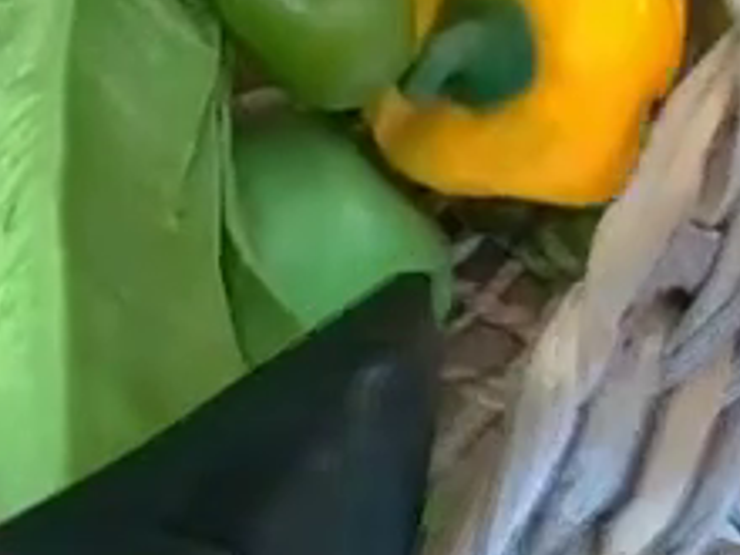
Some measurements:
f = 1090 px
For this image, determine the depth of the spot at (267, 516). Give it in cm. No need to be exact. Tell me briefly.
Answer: The estimated depth of the spot at (267, 516) from the camera is 7 cm.
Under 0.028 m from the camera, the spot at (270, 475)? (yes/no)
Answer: no
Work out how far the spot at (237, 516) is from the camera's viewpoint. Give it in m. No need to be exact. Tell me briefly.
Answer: The spot at (237, 516) has a depth from the camera of 0.07 m.
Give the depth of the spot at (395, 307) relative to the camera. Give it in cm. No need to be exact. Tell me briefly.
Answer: The camera sees the spot at (395, 307) at a depth of 10 cm.
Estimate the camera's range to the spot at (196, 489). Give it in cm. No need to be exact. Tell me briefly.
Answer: The spot at (196, 489) is at a depth of 7 cm.
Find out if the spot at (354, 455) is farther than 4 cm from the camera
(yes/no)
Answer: yes
